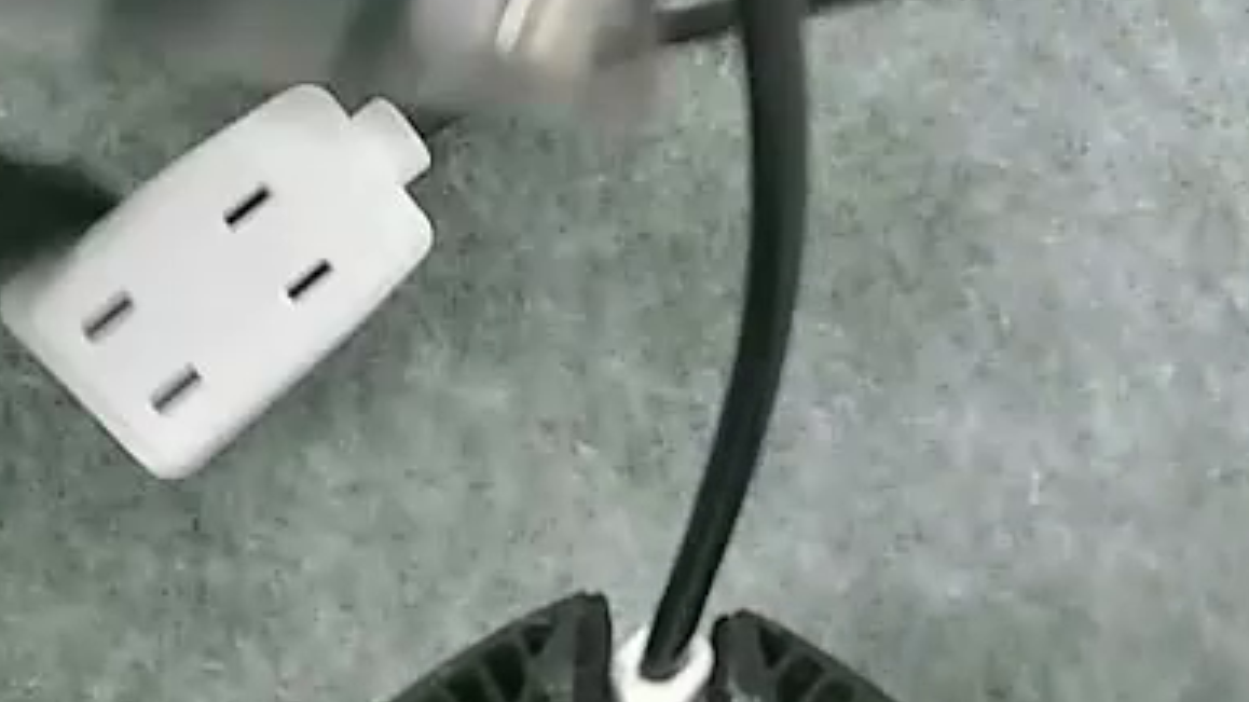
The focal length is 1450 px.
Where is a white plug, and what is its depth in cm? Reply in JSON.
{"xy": [234, 270], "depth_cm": 18.7}
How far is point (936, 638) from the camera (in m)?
0.228
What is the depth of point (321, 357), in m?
0.209
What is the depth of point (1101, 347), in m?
0.238
